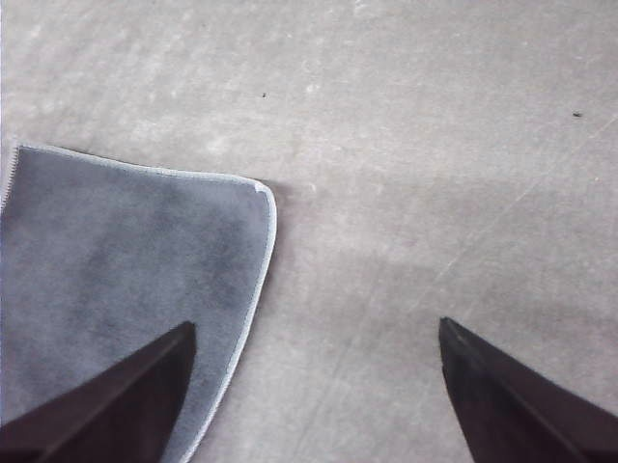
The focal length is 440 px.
Input: camera to the cloth at x=126, y=250 distance pls
Use inches. Round it.
Output: 13in
